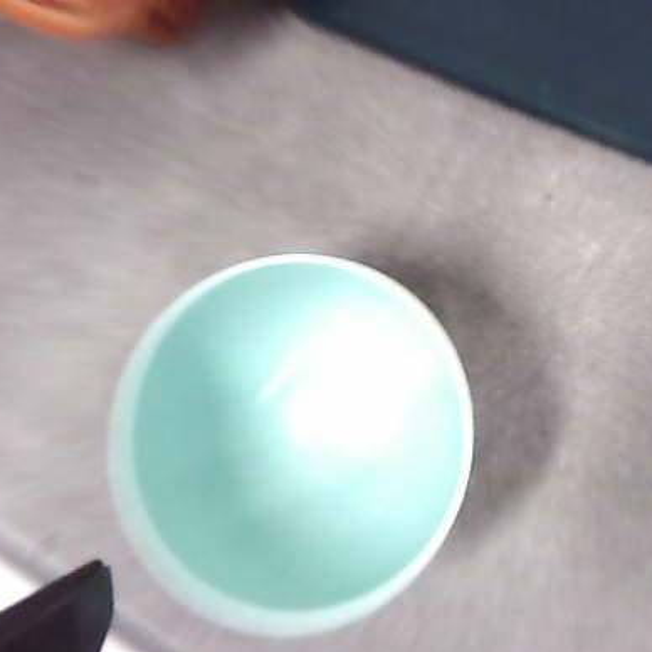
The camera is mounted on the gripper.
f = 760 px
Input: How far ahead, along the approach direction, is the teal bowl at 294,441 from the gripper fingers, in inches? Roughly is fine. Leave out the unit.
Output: 6
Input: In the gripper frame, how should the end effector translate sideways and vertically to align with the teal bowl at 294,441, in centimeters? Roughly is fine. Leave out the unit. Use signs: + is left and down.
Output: (4, 5)
